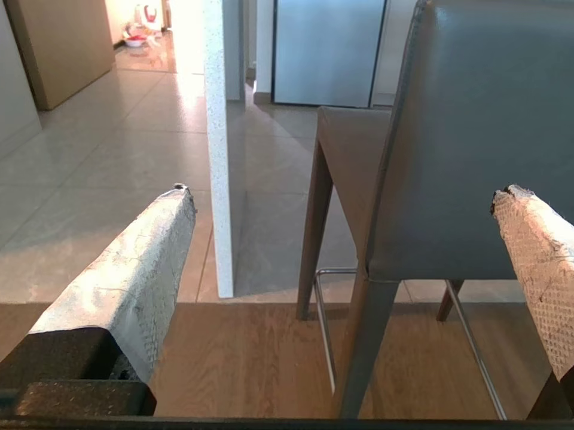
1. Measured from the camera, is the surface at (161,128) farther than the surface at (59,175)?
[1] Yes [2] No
[1] Yes
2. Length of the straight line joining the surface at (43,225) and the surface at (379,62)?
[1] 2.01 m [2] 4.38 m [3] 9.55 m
[1] 2.01 m
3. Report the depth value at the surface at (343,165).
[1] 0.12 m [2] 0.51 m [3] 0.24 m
[2] 0.51 m
